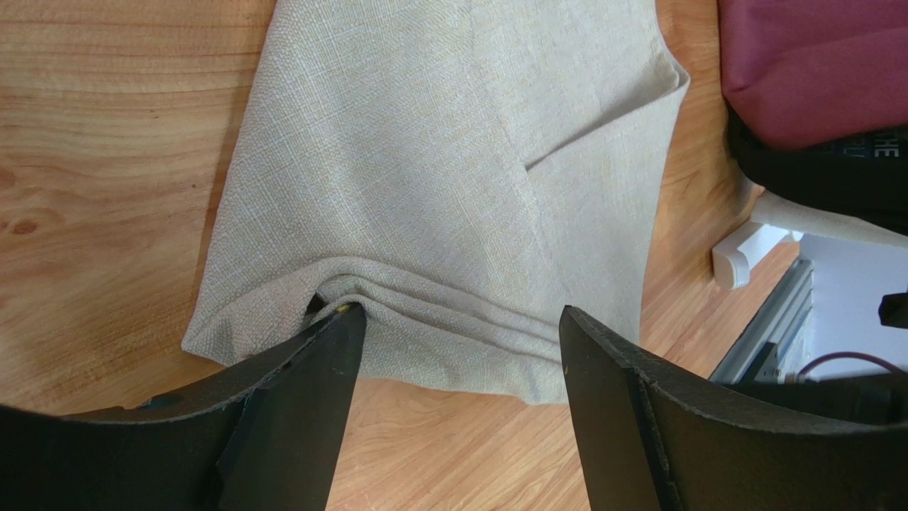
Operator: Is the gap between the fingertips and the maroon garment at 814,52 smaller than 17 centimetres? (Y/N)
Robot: N
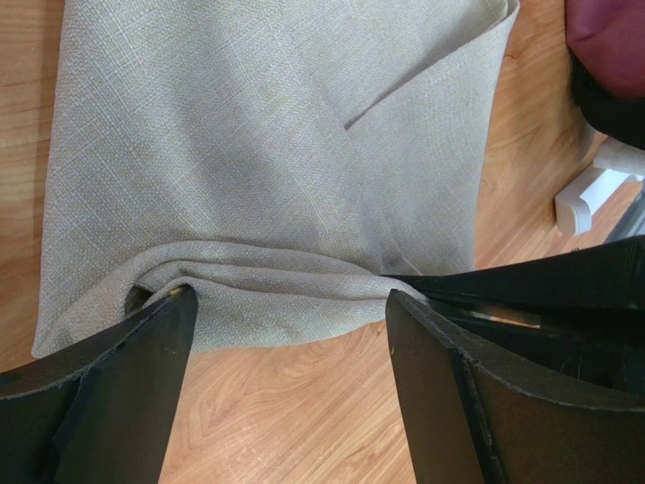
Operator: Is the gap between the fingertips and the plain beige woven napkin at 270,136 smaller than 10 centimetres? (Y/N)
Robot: Y
